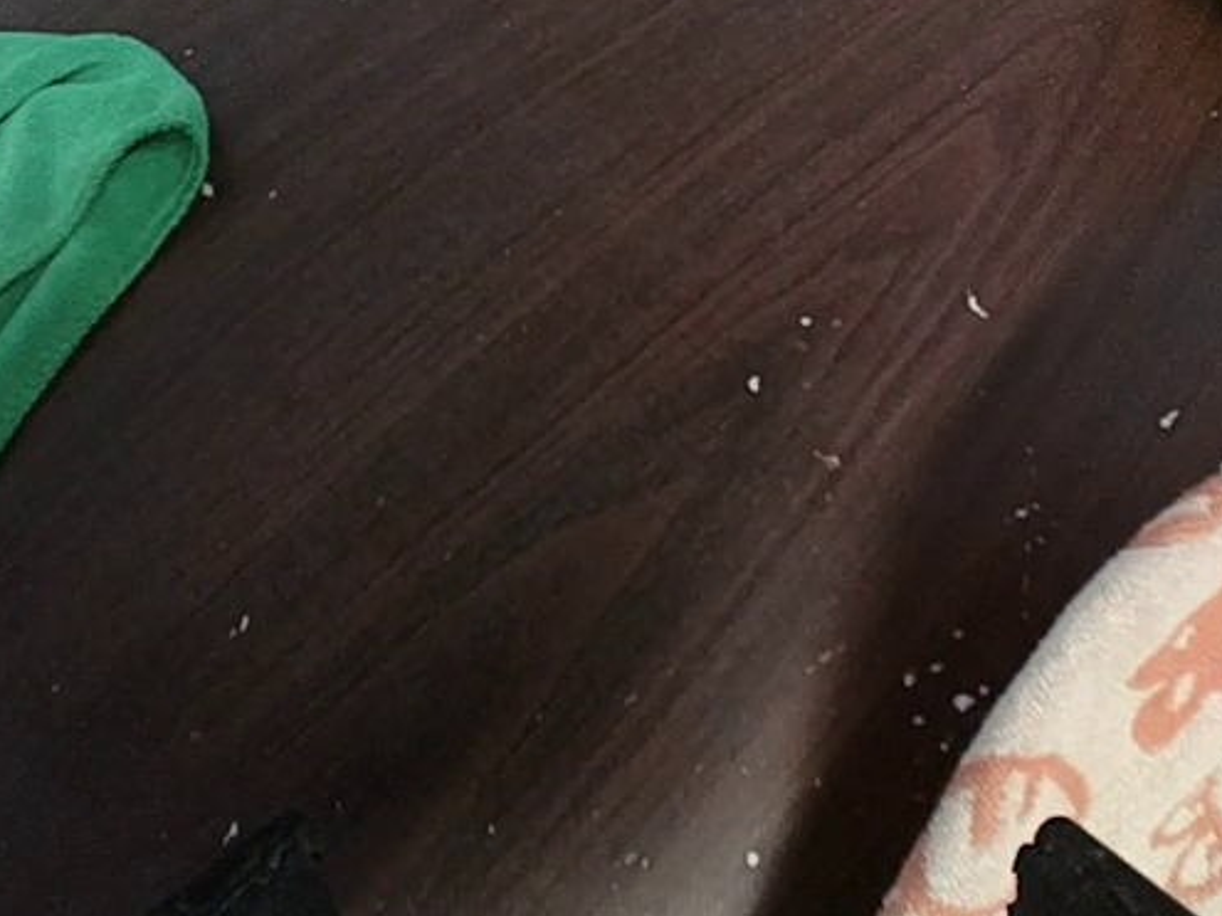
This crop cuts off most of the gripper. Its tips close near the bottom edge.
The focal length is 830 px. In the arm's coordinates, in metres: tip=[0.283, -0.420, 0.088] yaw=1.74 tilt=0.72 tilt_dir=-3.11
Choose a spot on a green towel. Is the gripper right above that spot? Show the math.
Green towel: pixel (28, 164)
Going straight down, the gripper lands at: (628, 796)
Offset right in the picture ≈ -0.167 m
Offset up in the picture ≈ 0.143 m
Picture right, in the arm's axes = (cos(yaw), sin(yaw)) = (cos(1.74), sin(1.74)) = (-0.168, 0.986)
Picture up, in the arm's axes = (-sin(yaw), cos(yaw)) = (-0.986, -0.168)
Move = offset right * picture right + offset up * picture up = -0.167 * (-0.168, 0.986) + 0.143 * (-0.986, -0.168) = (-0.113, -0.189) m
New position = tip + move = (0.283, -0.420) + (-0.113, -0.189) = (0.170, -0.609) m
Distance to move = sqrt((-0.113)^2 + (-0.189)^2) = 0.220 m
Lined up (within 0.02 m)? 0.220 >= 0.02, so no
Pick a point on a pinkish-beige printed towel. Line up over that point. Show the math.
Pinkish-beige printed towel: pixel (1196, 707)
Going straight down, the gripper lands at: (628, 796)
Offset right in the picture ≈ 0.127 m
Offset up in the picture ≈ 0.012 m
Picture right, in the arm's axes = (cos(yaw), sin(yaw)) = (cos(1.74), sin(1.74)) = (-0.168, 0.986)
Picture up, in the arm's axes = (-sin(yaw), cos(yaw)) = (-0.986, -0.168)
Move = offset right * picture right + offset up * picture up = 0.127 * (-0.168, 0.986) + 0.012 * (-0.986, -0.168) = (-0.033, 0.123) m
New position = tip + move = (0.283, -0.420) + (-0.033, 0.123) = (0.250, -0.297) m
Distance to move = sqrt((-0.033)^2 + 0.123^2) = 0.127 m
Lined up before the move (within 0.02 m)? 0.127 >= 0.02, so no
